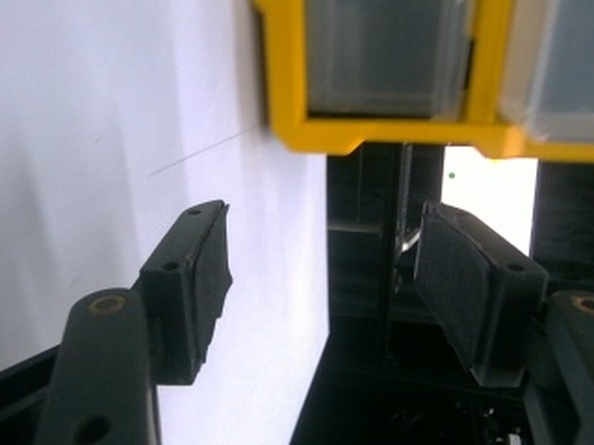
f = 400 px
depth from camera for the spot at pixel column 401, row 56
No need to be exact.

8 inches

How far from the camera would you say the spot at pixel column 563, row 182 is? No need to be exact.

70 inches

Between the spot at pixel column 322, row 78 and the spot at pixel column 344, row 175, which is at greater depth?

The spot at pixel column 344, row 175

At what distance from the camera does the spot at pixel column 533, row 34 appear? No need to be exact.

6 inches

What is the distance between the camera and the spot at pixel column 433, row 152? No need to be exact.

66 inches

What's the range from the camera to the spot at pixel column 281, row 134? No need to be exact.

9 inches

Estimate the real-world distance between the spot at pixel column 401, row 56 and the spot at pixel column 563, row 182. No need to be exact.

77 inches

